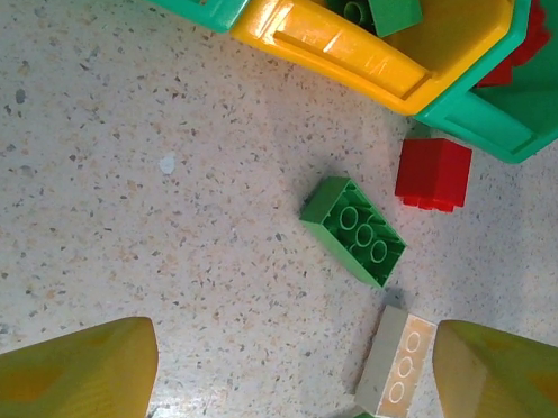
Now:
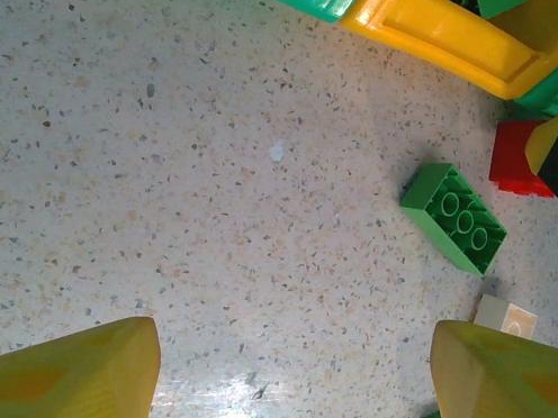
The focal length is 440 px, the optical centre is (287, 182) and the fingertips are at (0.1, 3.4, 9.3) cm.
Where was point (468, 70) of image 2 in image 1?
[364, 85]
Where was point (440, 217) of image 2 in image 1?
[339, 231]
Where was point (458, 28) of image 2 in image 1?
[351, 44]
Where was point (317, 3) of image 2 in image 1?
[204, 13]
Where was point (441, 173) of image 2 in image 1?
[340, 187]
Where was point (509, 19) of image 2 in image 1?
[405, 39]
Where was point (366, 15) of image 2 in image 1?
[256, 27]
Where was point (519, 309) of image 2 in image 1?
[418, 319]
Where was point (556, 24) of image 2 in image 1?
[448, 45]
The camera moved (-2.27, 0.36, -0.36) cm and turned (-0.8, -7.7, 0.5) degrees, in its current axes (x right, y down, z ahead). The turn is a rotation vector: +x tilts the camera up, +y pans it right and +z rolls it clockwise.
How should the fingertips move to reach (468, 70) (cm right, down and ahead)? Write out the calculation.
Same point in image 1: (364, 85)
Lens distortion: small
Corrected for the turn = (364, 85) rotated by (0.8, 7.7, -0.5) degrees = (426, 74)
Parallax in x = 426 − 468 = -42 px
Pixels from centre = 426 − 287 = 139 px
Depth = (focal length × move right − pixels from centre × move ahead) / parallax = (440 × (-2.27) − 139 × (-0.36)) / (-42) = (-998.8 − (-50.04)) / (-42) = -948.76 / (-42) = 22.6 cm
Right of the camera = (x − centre x) × depth / focal length = (468 − 287) × 22.6 / 440 = 9.3 cm
Down from the camera = (y − centre y) × depth / focal length = (70 − 182) × 22.6 / 440 = -5.8 cm
From the fingertips = (right, down, depth) − fingertips = (9.3, -5.8, 22.6) − (0.1, 3.4, 9.3) = (9.2, -9.2, 13.3) cm
If I closed now, would that point be between the fingertips? no
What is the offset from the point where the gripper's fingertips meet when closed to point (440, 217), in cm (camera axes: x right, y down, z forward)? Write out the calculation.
Same point in image 1: (339, 231)
Lens distortion: small
Corrected for the turn = (339, 231) rotated by (0.8, 7.7, -0.5) degrees = (401, 225)
Parallax in x = 401 − 440 = -39 px
Pixels from centre = 401 − 287 = 114 px
Depth = (focal length × move right − pixels from centre × move ahead) / parallax = (440 × (-2.27) − 114 × (-0.36)) / (-39) = (-998.8 − (-41.04)) / (-39) = -957.76 / (-39) = 24.6 cm
Right of the camera = (x − centre x) × depth / focal length = (440 − 287) × 24.6 / 440 = 8.6 cm
Down from the camera = (y − centre y) × depth / focal length = (217 − 182) × 24.6 / 440 = 2.0 cm
From the fingertips = (right, down, depth) − fingertips = (8.6, 2.0, 24.6) − (0.1, 3.4, 9.3) = (8.5, -1.4, 15.3) cm
If I closed now, would that point be between the fingertips? no
